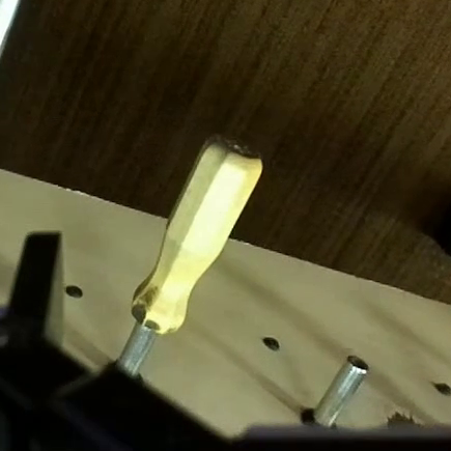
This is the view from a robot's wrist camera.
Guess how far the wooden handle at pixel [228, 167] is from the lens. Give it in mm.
about 412 millimeters

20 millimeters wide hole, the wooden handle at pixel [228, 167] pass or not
no

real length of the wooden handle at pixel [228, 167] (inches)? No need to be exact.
about 5 inches

